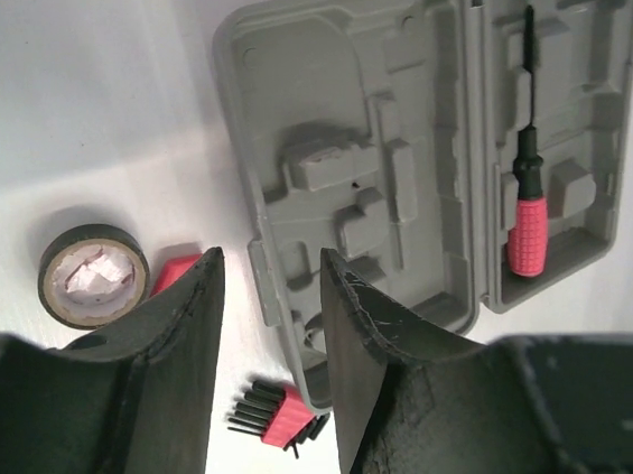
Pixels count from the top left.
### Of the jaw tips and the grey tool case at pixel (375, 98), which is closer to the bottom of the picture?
The jaw tips.

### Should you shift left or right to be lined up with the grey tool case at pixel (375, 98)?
Right.

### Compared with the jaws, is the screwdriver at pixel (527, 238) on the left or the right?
Right.

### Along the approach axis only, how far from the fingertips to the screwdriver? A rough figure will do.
~72 mm.

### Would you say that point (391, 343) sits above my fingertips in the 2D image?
No.

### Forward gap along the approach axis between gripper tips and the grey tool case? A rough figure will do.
~93 mm.

